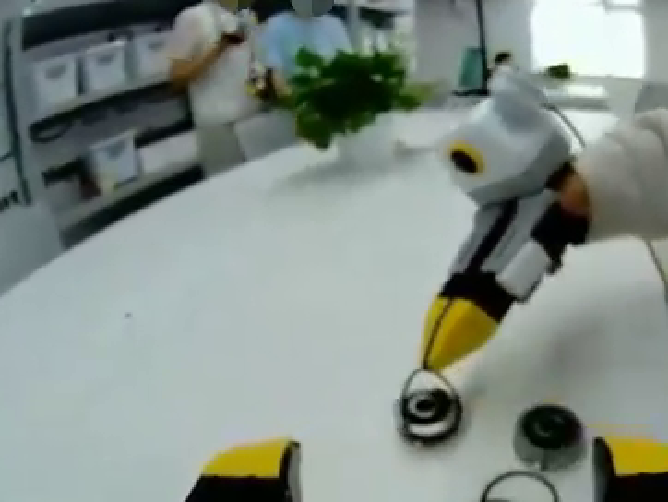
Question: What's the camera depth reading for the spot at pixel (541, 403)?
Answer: 222 mm.

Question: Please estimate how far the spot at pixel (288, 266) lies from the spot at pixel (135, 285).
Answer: 265 mm.

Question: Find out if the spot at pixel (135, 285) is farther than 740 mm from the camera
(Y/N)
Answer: N.

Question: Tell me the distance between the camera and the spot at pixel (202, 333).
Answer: 398 mm.

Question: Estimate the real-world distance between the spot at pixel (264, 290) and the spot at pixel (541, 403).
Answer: 324 mm.

